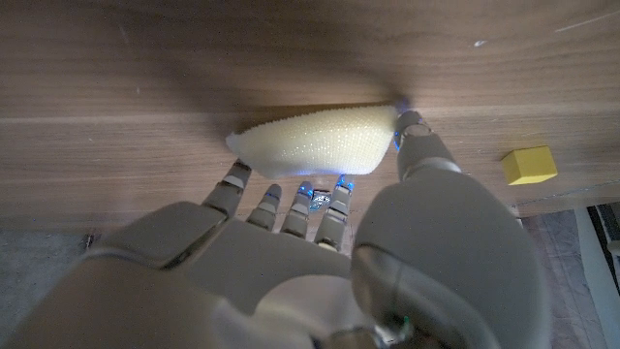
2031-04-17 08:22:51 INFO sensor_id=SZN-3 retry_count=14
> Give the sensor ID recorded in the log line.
The sensor ID is SZN-3.
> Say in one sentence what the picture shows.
A robotic hand with bluish lit fingertips is at a textured off-white object on a wooden surface, with a yellow block nearby.
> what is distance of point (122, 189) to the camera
around 0.278 metres
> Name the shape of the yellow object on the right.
Roughly a cube
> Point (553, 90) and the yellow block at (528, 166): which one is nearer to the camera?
point (553, 90)
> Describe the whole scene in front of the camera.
A grey robotic hand reaches over a brown wood-grain surface, with its fingertips around a pale, cream-coloured object with a bumpy texture. Some of the fingertips glow blue. A small yellow block sits off to the right, near the edge of the surface.
